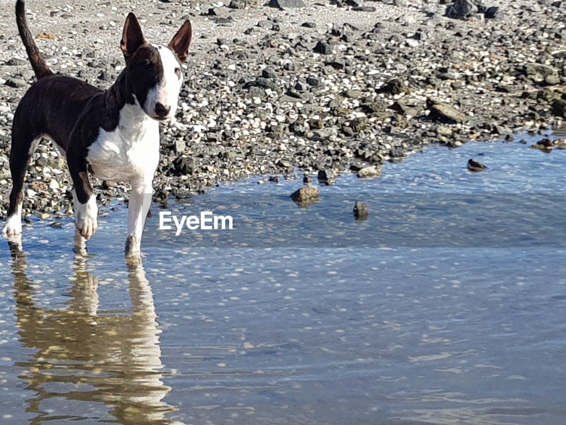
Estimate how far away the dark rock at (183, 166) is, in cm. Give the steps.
Edge pixels: (172, 165), (195, 165)
Real size ≈ 18.5 cm
Size in pixels = 195 - 172 = 23 px
Focal length ≈ 1170 px
Depth = focal length × real size / size in pixels = 1170 × 18.5 / 23 = 941.1 cm
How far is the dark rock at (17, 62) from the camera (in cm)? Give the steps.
Edge pixels: (4, 62), (26, 62)
Real size ≈ 22.7 cm
Size in pixels = 26 - 4 = 22 px
Depth = focal length × real size / size in pixels = 1170 × 22.7 / 22 = 1207.2 cm
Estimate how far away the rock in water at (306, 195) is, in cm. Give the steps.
Edge pixels: (290, 196), (319, 196)
Real size ≈ 22.7 cm
Size in pixels = 319 - 290 = 29 px
Depth = focal length × real size / size in pixels = 1170 × 22.7 / 29 = 915.8 cm
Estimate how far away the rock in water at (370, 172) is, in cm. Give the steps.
Edge pixels: (357, 174), (381, 170)
Real size ≈ 20.5 cm
Size in pixels = √((381 - 357)² + (174 - 170)²) = 24 px
Depth = focal length × real size / size in pixels = 1170 × 20.5 / 24 = 999.4 cm
